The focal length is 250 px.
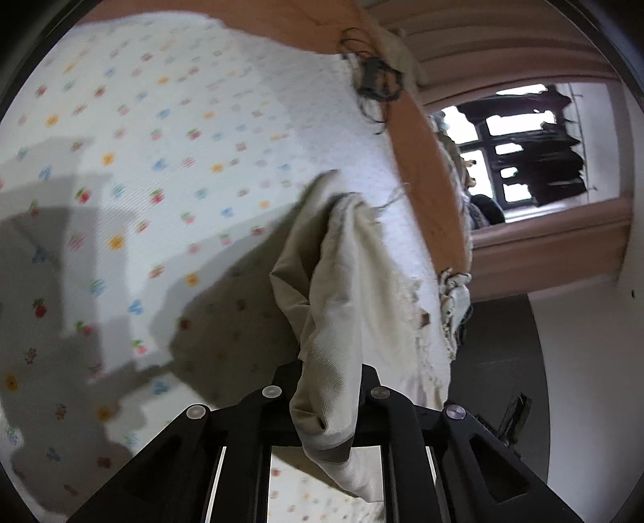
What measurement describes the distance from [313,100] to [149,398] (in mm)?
400

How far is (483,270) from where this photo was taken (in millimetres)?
1601

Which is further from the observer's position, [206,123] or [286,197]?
[286,197]

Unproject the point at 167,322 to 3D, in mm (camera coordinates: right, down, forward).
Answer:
(-77, 21, 104)

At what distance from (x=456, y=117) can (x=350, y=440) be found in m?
2.463

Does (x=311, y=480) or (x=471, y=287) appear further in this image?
(x=471, y=287)

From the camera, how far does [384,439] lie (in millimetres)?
62

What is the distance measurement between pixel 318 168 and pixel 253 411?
0.265 m

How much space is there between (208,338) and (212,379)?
0.077 ft

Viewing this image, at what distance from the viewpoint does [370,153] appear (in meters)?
0.490

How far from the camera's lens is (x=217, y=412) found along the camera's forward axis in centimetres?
6.8

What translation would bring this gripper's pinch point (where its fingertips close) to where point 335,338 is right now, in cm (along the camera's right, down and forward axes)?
(0.5, -1.3, -4.2)

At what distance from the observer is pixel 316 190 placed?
9.47 inches

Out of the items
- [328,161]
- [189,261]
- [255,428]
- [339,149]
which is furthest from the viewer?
[339,149]

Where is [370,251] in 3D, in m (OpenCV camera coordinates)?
(0.053, -0.032, 0.279)

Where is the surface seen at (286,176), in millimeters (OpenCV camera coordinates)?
(-33, -93, 210)

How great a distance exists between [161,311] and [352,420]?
9.8 centimetres

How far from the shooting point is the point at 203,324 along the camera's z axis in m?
0.122

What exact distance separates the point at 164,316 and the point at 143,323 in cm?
1.2

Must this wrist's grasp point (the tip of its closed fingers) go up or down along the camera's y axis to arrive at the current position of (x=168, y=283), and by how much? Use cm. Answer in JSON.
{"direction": "up", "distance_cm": 3.2}

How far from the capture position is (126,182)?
0.090 meters

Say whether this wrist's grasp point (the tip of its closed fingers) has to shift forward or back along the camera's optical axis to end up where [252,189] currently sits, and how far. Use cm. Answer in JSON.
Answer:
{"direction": "forward", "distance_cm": 4.1}

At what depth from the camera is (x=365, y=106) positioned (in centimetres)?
50.9

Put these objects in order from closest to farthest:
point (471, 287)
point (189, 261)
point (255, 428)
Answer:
point (255, 428) → point (189, 261) → point (471, 287)

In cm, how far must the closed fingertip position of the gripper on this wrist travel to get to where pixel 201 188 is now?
11.7

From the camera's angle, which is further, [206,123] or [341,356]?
[206,123]

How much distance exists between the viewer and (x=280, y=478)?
0.443 feet
